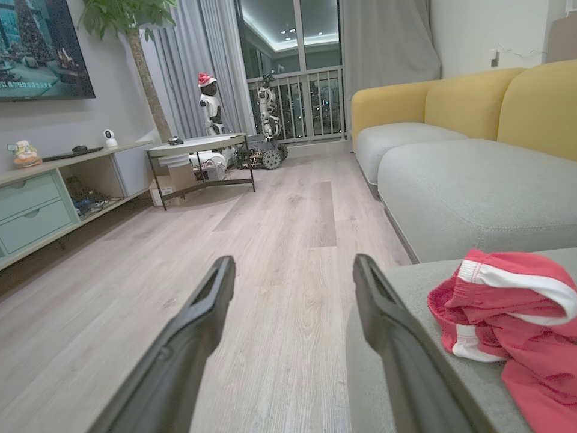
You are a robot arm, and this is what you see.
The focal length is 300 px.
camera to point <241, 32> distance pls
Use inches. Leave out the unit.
147.3

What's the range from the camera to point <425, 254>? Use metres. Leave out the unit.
0.894

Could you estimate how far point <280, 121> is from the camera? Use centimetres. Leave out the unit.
372.9

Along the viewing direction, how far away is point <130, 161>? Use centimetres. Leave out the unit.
227.1

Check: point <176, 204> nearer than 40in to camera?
no

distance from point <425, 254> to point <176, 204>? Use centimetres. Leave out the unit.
212.7

